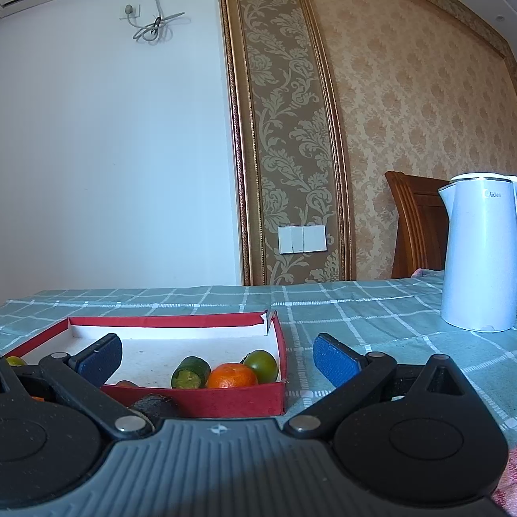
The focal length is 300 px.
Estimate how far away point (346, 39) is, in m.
0.96
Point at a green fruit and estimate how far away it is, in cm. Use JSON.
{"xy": [259, 361], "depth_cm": 27.4}
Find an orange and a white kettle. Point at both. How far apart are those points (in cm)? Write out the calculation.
Orange: pixel (228, 374), depth ≈ 24.6 cm
White kettle: pixel (469, 288), depth ≈ 31.3 cm
Gap in the image plane ≈ 35.8 cm
Depth gap = 31.3 - 24.6 = 6.7 cm
Total distance = √(gap in the image plane² + depth gap²) = √(35.8² + 6.7²) = 36.4 cm
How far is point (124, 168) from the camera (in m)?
0.96
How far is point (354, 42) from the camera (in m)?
0.97
